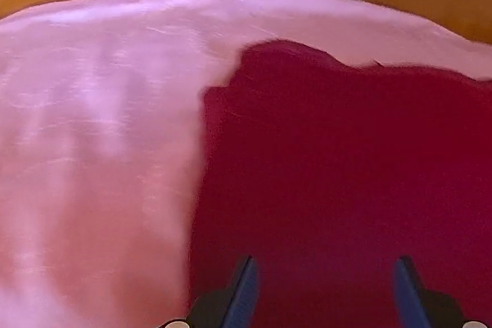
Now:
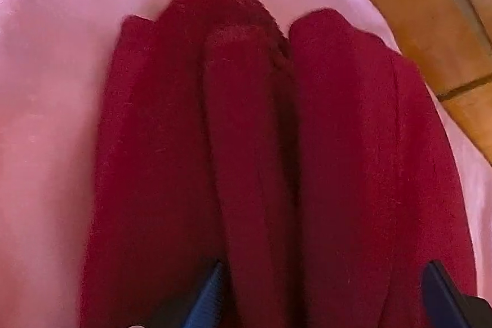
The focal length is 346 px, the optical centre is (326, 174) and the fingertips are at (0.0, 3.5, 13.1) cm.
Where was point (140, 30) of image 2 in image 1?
[218, 93]
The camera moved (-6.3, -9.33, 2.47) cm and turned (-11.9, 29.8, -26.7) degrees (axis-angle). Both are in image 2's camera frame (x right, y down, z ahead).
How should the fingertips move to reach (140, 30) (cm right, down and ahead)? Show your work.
In image 1: (218, 93)
Lens distortion: large, but it mostly cancels out here
With the camera's turn undone = (218, 93) rotated by (11.9, -29.8, 26.7) degrees = (39, -150)
Shift in y = -150 − 30 = -180 px
Pixels from centre = -150 − 174 = -324 px
Depth = (focal length × move down − pixels from centre × move ahead) ÷ shift = (346 × (-9.33) − (-324) × 2.47) ÷ (-180) = (-3228.18 − (-800.28)) ÷ (-180) = -2427.9 ÷ (-180) = 13.5 cm
Right of the camera ≈ -8.7 cm
Down from the camera ≈ -6.7 cm
Offset = (right, down, depth) − fingertips = (-8.7, -6.7, 13.5) − (0.0, 3.5, 13.1) = (-8.7, -10.2, 0.4) cm
Between the fingers? no
